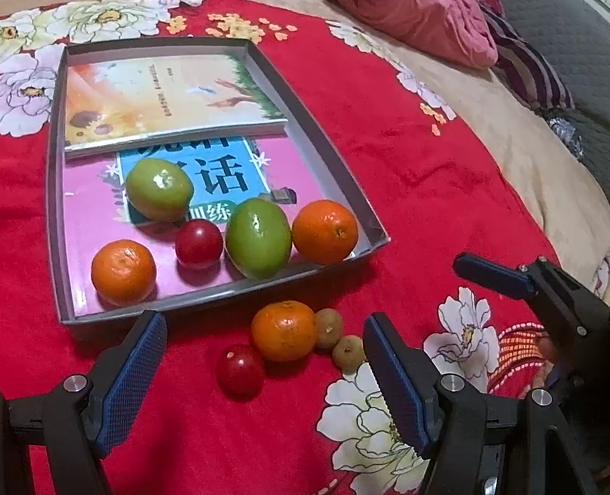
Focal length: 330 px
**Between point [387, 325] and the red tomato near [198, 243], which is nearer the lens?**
point [387, 325]

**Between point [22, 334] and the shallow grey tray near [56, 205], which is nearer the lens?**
point [22, 334]

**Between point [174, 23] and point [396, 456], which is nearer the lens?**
point [396, 456]

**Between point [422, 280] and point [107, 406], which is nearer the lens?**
point [107, 406]

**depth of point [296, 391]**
around 19.7 cm

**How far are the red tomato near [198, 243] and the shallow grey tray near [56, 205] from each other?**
around 10.4 cm

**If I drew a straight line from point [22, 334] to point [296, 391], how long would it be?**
around 17.5 cm

